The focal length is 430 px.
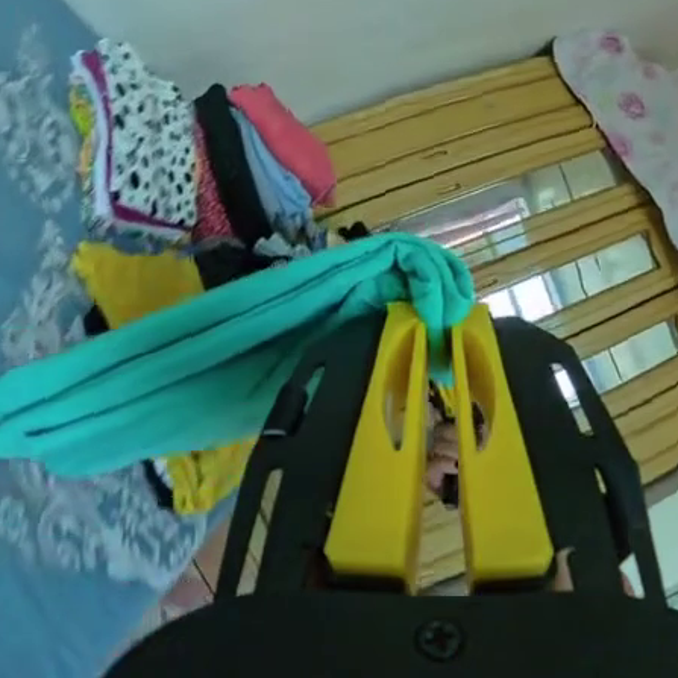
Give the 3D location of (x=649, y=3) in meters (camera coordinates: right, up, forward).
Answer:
(1.333, 1.571, 1.204)

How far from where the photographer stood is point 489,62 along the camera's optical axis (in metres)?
1.564

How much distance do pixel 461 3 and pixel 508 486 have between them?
64.77 inches

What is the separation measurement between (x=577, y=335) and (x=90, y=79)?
1662 millimetres

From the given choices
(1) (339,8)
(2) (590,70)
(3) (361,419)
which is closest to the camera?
(3) (361,419)

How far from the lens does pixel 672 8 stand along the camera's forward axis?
1236 millimetres

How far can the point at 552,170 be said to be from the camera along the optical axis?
4.691 ft

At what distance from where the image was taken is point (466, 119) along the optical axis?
1.443m

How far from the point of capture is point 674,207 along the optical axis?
4.402 feet

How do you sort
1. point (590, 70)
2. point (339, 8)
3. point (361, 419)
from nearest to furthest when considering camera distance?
point (361, 419), point (339, 8), point (590, 70)

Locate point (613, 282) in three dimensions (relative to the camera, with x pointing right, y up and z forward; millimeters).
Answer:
(1082, 221, 1441)

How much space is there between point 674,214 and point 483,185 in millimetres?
858

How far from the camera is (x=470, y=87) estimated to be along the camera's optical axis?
144.3 centimetres

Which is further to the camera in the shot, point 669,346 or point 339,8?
point 669,346

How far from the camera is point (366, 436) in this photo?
0.272 ft

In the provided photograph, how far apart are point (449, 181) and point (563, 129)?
52.5 centimetres

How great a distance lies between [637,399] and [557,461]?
185.2 cm

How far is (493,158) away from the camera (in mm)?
1428

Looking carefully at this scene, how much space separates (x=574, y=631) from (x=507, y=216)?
64.06 inches

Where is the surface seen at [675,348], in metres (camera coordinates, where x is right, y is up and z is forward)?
(1.413, -0.056, 1.424)

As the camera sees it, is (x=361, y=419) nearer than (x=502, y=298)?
Yes

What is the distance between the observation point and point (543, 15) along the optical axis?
4.191ft

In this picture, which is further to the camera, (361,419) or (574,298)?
(574,298)
